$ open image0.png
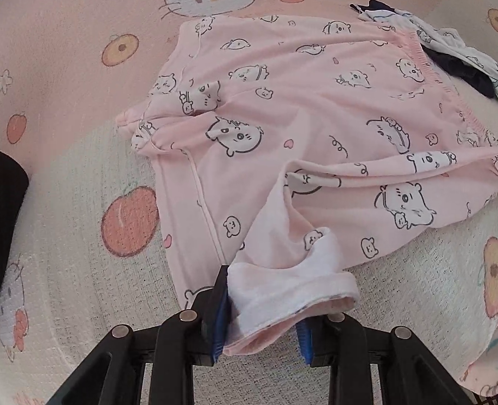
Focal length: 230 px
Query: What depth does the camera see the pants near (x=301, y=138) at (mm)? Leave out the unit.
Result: 141
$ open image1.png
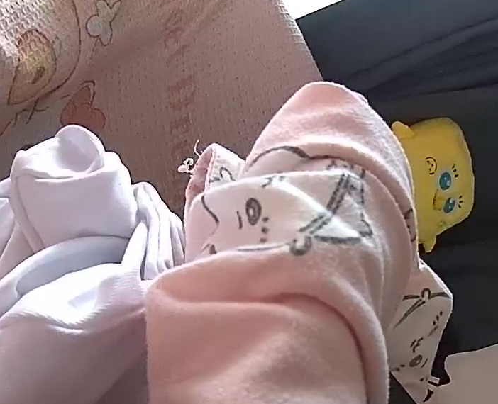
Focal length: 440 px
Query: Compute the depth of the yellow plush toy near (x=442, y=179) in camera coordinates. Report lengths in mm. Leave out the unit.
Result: 519
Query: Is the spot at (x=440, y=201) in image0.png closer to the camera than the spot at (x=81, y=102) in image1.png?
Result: yes
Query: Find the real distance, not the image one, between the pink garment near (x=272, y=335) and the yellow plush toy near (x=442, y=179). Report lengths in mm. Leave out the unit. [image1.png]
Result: 513
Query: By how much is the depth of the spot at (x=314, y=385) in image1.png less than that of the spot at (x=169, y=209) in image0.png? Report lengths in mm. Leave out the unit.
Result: 74
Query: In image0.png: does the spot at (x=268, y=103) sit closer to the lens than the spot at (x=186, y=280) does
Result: no
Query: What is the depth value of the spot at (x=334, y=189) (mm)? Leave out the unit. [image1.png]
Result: 89
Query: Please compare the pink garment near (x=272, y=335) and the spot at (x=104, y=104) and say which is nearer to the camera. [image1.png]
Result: pink garment near (x=272, y=335)
